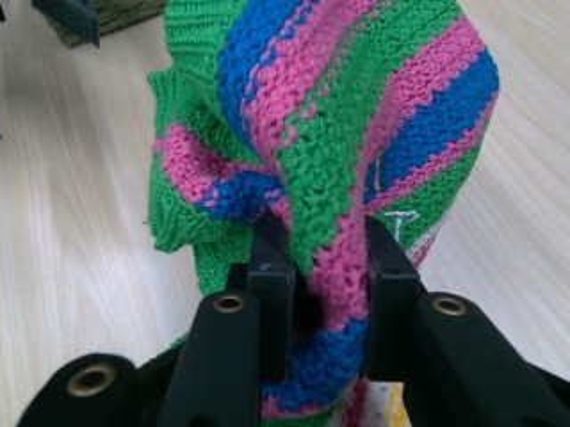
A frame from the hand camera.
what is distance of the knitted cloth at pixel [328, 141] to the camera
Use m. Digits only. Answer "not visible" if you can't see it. 0.076
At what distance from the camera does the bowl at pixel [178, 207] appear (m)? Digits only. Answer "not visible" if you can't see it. not visible
